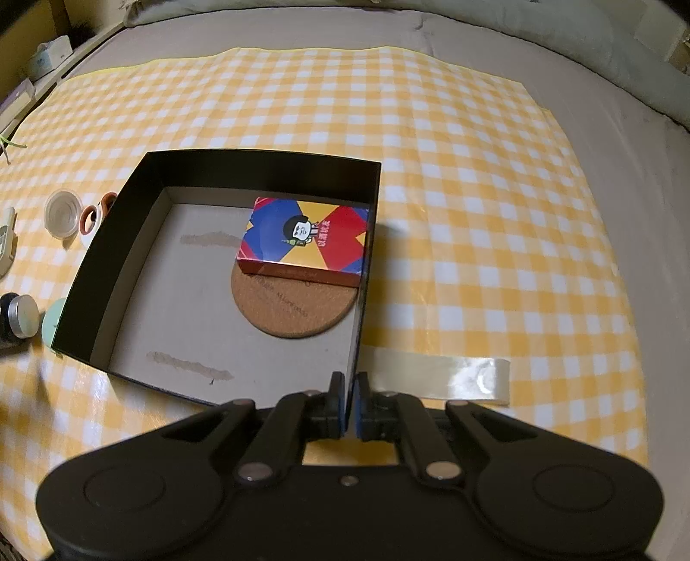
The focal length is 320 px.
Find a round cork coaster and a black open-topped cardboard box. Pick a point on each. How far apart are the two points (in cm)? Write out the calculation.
Round cork coaster: pixel (291, 308), depth: about 20.2 cm
Black open-topped cardboard box: pixel (152, 314), depth: about 20.3 cm
Difference in the image plane: about 10.8 cm
Depth difference = 20.3 - 20.2 = 0.1 cm
Straight-line distance = sqrt(difference in the image plane^2 + depth difference^2) = sqrt(10.8^2 + 0.1^2) = 10.8 cm
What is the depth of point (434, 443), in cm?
6.9
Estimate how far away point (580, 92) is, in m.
0.41
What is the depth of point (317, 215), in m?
0.21
